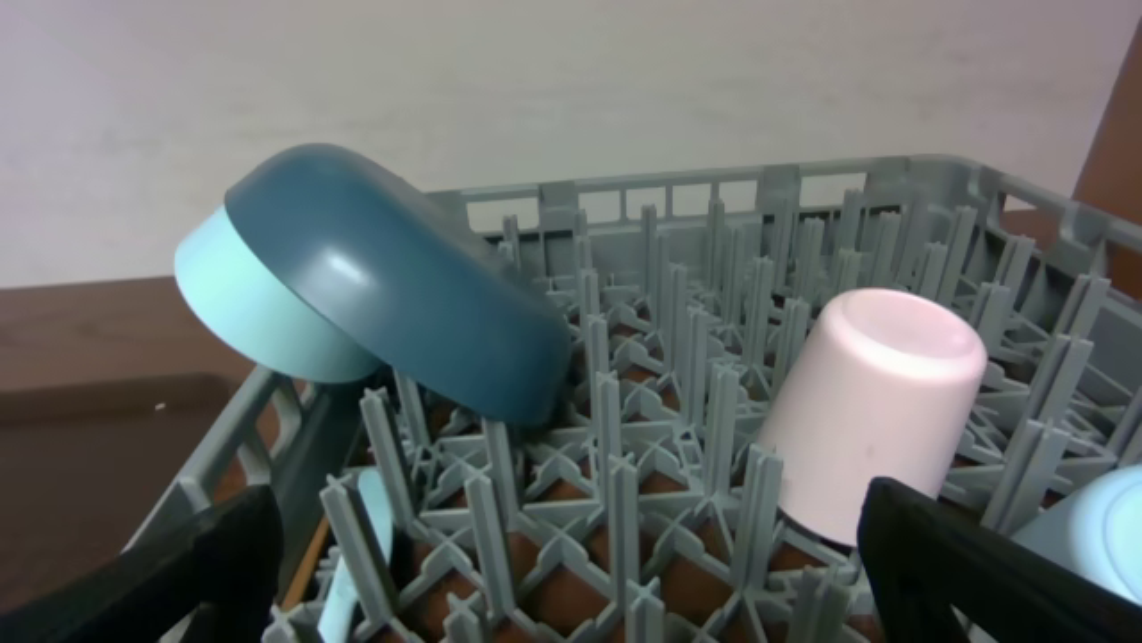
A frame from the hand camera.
longest extent of the pink cup ... 11 cm
Euclidean the plate located at column 430, row 268–the pink cup located at column 875, row 411 ... 18 cm
front-most of the pink cup, the plate ... the pink cup
